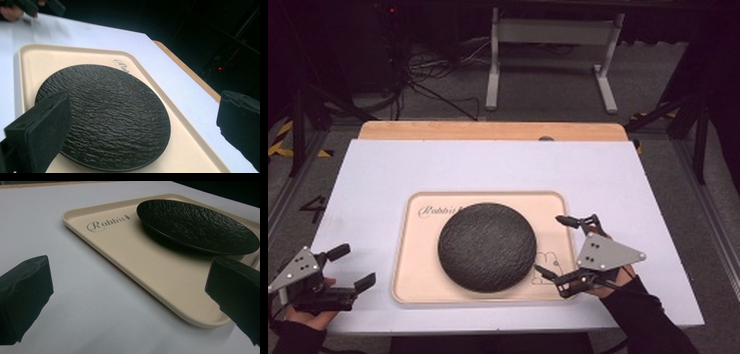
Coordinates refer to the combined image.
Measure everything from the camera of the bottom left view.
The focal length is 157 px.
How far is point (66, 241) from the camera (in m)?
0.22
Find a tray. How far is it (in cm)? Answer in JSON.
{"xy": [153, 270], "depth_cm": 19.6}
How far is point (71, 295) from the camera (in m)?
0.15
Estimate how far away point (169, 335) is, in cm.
13.2
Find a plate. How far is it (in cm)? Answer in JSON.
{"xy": [197, 224], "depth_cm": 30.5}
